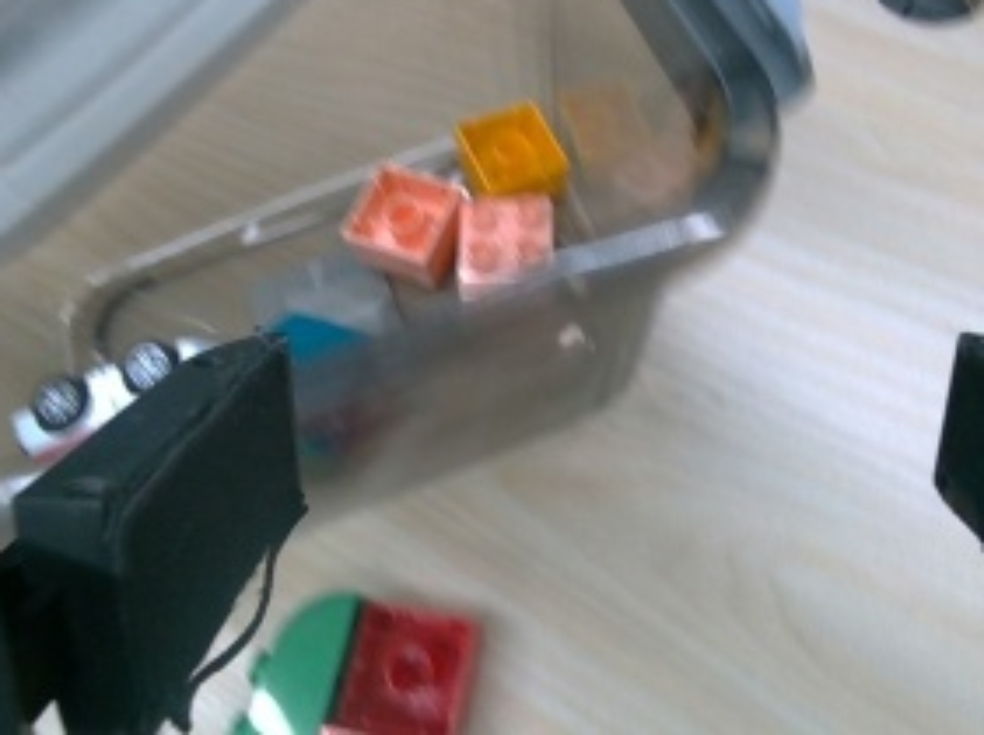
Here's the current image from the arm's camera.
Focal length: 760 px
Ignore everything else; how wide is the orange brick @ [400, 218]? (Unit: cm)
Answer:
Something like 3.5 centimeters.
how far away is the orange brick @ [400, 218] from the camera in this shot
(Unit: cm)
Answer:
26.5 centimeters from the camera.
